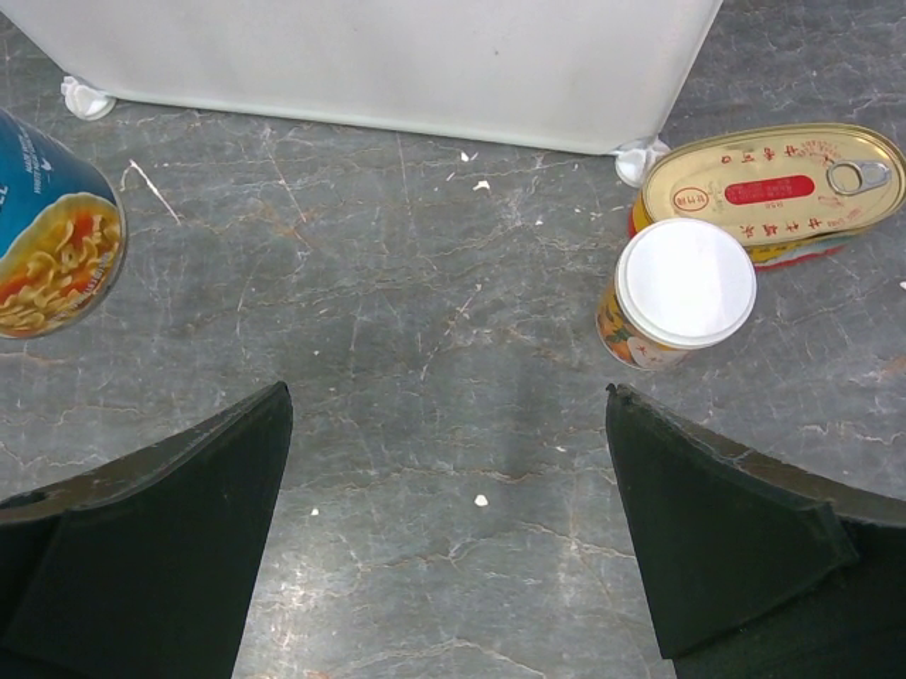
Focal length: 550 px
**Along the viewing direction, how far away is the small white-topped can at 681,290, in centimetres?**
About 26.6 centimetres

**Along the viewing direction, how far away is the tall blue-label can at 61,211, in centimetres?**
About 19.6 centimetres

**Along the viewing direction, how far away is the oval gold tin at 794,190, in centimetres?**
About 31.2 centimetres

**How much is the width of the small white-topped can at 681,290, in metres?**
About 0.085 metres

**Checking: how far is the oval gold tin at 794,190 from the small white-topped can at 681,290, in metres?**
About 0.114 metres

